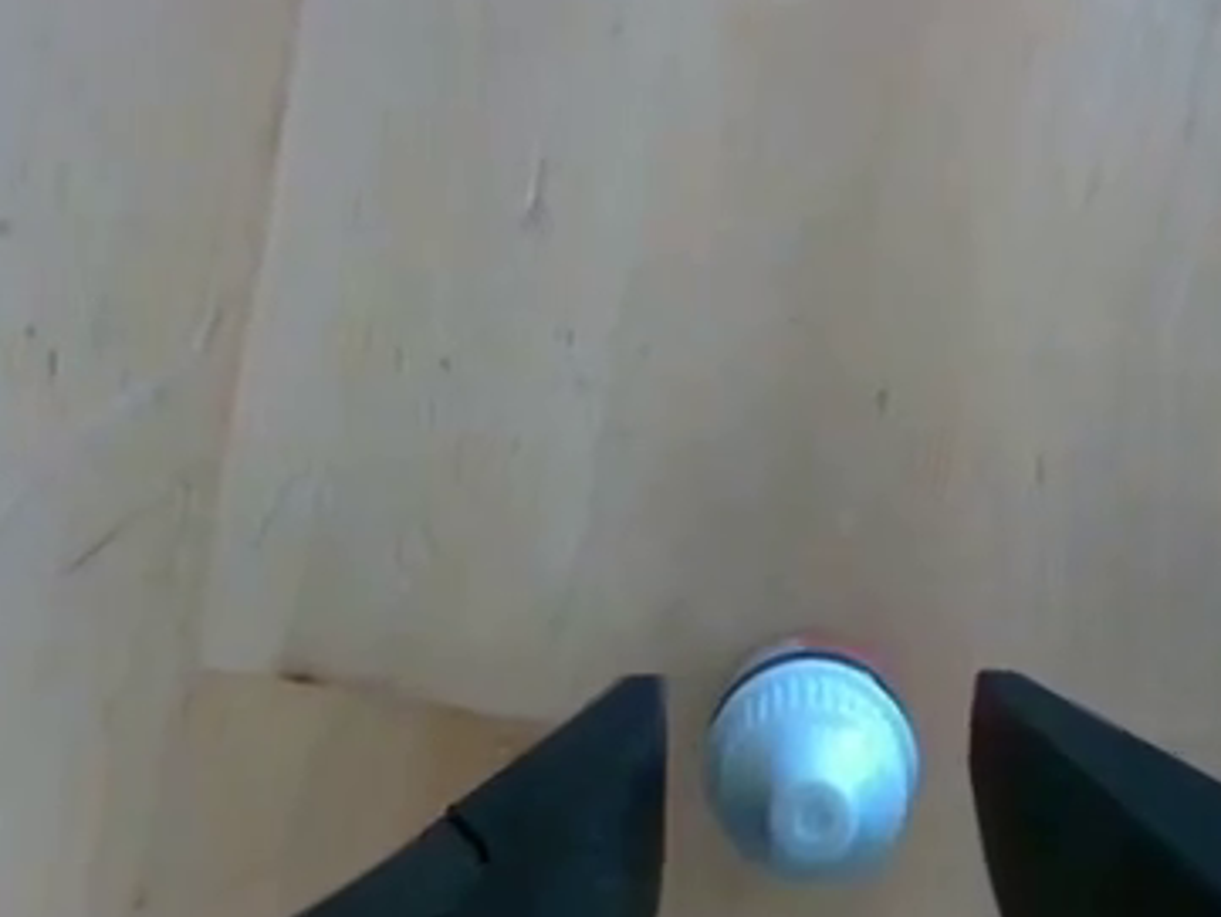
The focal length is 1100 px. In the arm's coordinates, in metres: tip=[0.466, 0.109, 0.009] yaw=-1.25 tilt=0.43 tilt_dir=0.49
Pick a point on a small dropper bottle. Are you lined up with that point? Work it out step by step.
Small dropper bottle: at (813, 759)
Going straight down, the gripper lands at: (840, 734)
Gap right in the image ≈ -0.003 m
Gap up in the image ≈ -0.001 m
Image right, in the arm's axes = (cos(yaw), sin(yaw)) = (cos(-1.25), sin(-1.25)) = (0.315, -0.949)
Image up, in the arm's axes = (-sin(yaw), cos(yaw)) = (0.949, 0.315)
Move = gap right × image right + gap up × image up = -0.003 × (0.315, -0.949) + (-0.001) × (0.949, 0.315) = (-0.002, 0.003) m
New position = tip + move = (0.466, 0.109) + (-0.002, 0.003) = (0.464, 0.112) m
Length of the move = √((-0.002)² + 0.003²) = 0.004 m
Lined up (within 0.02 m)? 0.004 < 0.02, so yes
